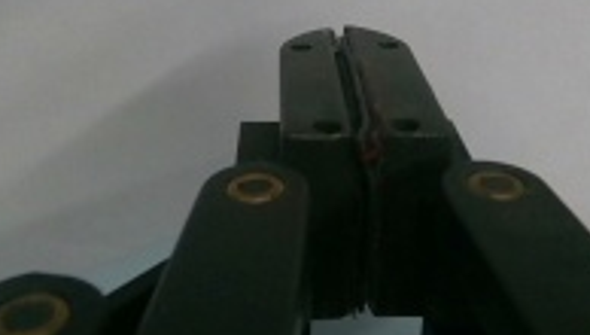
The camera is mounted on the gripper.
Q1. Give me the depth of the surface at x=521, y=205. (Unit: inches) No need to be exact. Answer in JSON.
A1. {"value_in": 3}

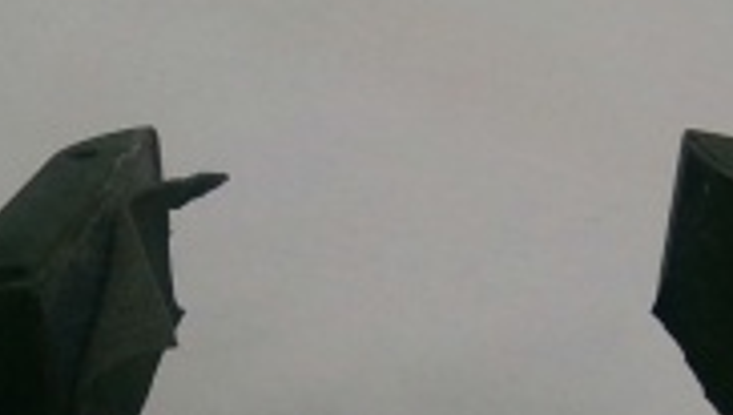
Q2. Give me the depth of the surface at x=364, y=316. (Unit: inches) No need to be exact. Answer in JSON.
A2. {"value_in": 7}

